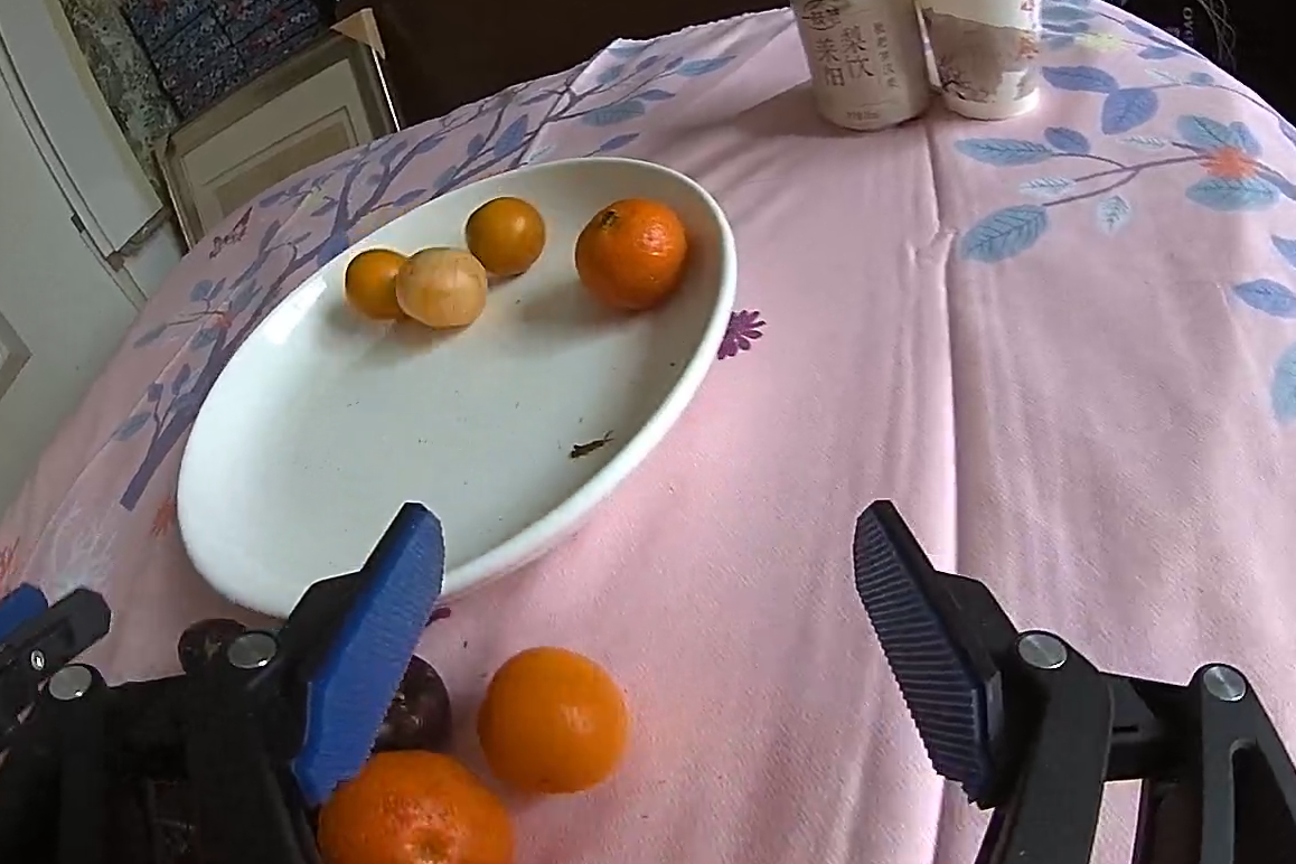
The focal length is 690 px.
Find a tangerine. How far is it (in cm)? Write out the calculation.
Position in the image: (634, 253)
Opposite edges: (593, 296), (677, 212)
Size in the image = √((677 − 593)² + (296 − 212)²) = 119 px
Real size ≈ 4.5 cm
Distance = focal length × real size ÷ size in the image = 690 × 4.5 ÷ 119 = 26.1 cm
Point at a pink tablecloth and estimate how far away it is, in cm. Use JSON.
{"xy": [1096, 412], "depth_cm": 16.8}
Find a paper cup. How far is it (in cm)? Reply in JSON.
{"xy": [978, 20], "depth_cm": 26.8}
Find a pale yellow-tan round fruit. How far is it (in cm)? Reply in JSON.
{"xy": [443, 289], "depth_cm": 29.1}
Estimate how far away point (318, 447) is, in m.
0.280
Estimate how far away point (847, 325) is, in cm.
23.7
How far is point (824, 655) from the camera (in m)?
0.153
